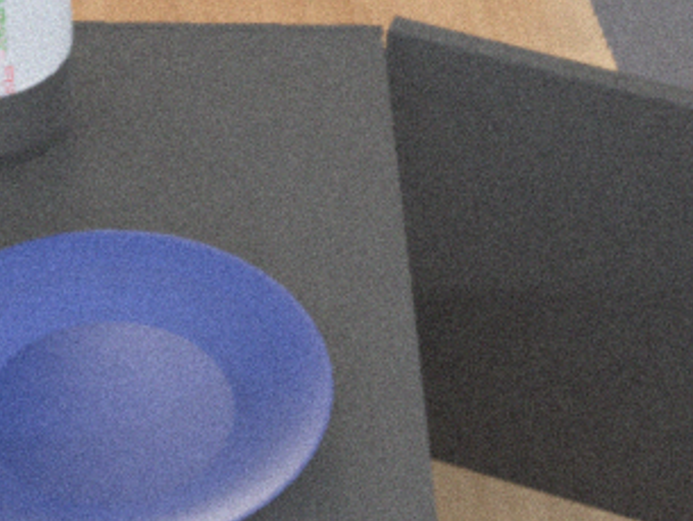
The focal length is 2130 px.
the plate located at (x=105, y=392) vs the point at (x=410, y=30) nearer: The plate located at (x=105, y=392).
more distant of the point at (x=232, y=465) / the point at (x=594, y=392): The point at (x=594, y=392).
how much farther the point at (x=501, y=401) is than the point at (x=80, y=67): 166 millimeters.
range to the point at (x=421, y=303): 1120 millimeters.
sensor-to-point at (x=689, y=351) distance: 1077 millimeters.
